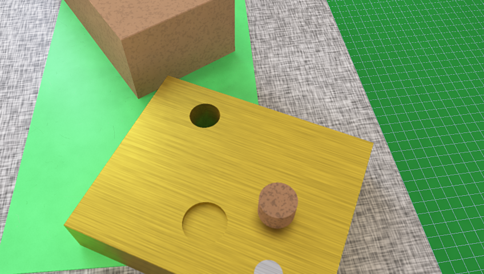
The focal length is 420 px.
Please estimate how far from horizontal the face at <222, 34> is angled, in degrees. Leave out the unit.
90

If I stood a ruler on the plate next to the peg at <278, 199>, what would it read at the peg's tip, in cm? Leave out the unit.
2.0

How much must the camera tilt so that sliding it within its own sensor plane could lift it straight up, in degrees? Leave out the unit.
55

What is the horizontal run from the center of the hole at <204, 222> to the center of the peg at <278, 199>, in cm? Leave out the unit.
5.9

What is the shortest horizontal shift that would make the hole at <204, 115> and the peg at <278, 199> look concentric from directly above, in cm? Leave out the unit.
11.7

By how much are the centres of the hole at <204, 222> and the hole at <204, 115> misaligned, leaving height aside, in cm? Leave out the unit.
10.9

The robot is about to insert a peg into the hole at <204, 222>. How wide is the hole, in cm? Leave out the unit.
3.7

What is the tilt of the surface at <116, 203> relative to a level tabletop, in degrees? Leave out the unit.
0

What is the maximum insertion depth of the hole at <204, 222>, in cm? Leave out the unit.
0.5

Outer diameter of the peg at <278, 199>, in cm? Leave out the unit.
3.1

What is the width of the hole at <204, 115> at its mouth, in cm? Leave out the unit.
2.9

